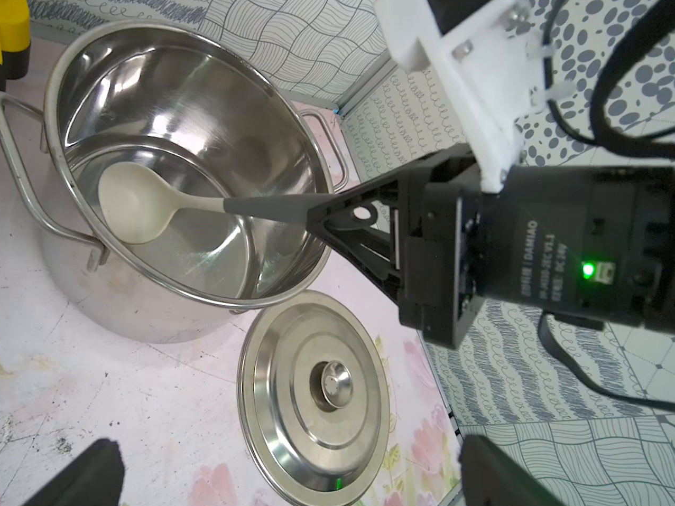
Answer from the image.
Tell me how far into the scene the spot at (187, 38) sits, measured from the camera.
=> I'd estimate 0.331 meters.
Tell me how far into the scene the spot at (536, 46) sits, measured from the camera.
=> I'd estimate 0.147 meters.
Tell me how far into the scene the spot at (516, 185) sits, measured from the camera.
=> I'd estimate 0.151 meters.
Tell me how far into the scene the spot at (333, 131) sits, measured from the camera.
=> I'd estimate 0.760 meters.
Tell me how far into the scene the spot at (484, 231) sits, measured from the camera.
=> I'd estimate 0.156 meters.
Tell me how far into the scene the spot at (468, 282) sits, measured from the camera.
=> I'd estimate 0.156 meters.
